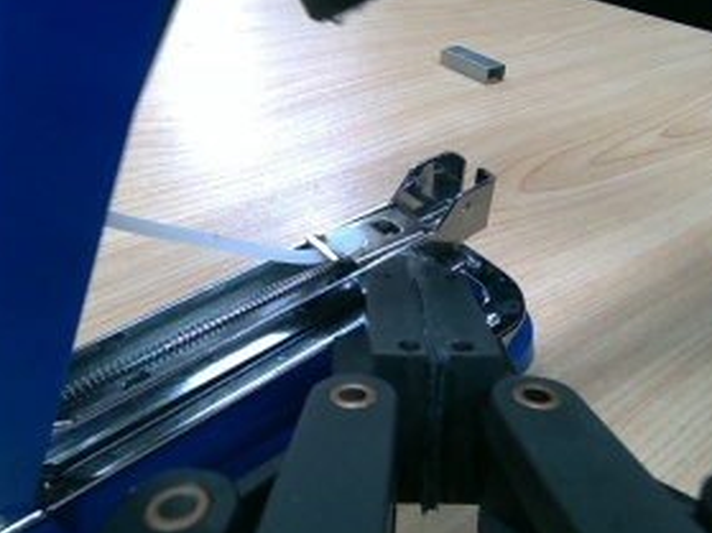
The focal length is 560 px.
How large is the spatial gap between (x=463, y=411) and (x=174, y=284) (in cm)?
10.3

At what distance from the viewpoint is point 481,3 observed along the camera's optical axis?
1.350 feet

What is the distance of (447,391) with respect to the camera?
7.4cm

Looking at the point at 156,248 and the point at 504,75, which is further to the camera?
the point at 504,75

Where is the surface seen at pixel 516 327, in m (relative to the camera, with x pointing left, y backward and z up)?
(-0.033, -0.115, -0.013)

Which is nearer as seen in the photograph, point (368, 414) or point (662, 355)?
point (368, 414)

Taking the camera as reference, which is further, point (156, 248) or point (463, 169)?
point (156, 248)

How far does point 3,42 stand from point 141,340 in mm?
55

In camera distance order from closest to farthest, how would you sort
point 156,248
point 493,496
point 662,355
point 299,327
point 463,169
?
point 493,496, point 299,327, point 463,169, point 662,355, point 156,248

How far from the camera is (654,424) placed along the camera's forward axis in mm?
121

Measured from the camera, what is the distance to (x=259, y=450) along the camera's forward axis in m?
0.089

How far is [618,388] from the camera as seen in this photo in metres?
0.129

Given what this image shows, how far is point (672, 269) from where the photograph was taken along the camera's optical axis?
16.5 centimetres

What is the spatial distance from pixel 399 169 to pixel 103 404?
0.477 feet

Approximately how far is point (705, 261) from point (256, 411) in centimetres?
14.9

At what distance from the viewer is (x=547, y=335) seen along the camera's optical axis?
0.142 metres

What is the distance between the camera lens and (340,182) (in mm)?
200

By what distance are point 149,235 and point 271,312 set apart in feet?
0.300

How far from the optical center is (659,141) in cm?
23.4

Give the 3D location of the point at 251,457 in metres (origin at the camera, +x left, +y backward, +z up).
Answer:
(0.017, -0.089, -0.031)

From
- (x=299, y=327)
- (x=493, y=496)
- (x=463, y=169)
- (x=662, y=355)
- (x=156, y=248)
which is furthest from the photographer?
(x=156, y=248)

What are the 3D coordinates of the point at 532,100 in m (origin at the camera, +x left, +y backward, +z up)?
(-0.084, -0.265, 0.079)

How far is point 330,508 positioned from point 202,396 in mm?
40
